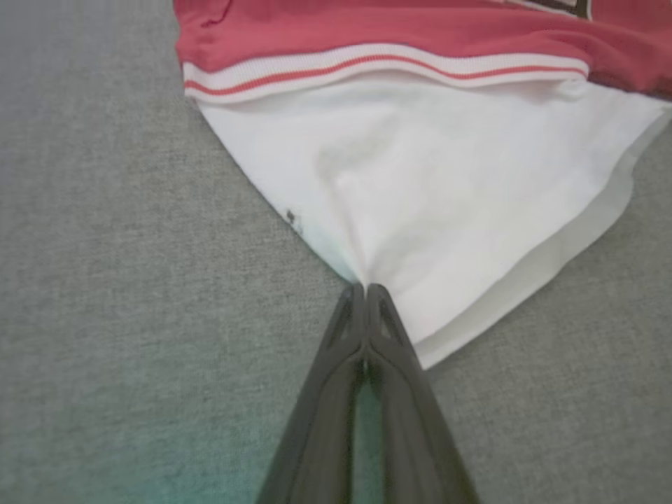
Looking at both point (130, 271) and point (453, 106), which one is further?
point (453, 106)

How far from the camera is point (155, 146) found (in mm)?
125

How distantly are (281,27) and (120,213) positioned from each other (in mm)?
99

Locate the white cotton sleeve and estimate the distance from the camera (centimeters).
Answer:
(419,202), 11.8 centimeters

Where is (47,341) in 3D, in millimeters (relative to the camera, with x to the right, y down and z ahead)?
(-80, 25, 98)

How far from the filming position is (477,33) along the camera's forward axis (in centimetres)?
14.3

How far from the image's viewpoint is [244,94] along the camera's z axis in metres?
0.131

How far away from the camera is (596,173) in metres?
0.113

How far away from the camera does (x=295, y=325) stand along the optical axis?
4.04 inches

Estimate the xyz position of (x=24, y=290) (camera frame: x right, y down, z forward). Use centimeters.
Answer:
(-9.1, 1.1, 10.3)

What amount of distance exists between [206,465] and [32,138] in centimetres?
12.5

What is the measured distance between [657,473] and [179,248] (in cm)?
16.7

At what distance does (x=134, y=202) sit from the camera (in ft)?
0.381

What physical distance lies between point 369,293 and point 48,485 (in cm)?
9.5

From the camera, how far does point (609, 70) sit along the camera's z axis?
140 mm

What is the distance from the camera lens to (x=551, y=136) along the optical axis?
0.409 feet

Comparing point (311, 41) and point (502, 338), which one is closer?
point (502, 338)

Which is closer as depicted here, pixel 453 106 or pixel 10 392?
pixel 10 392
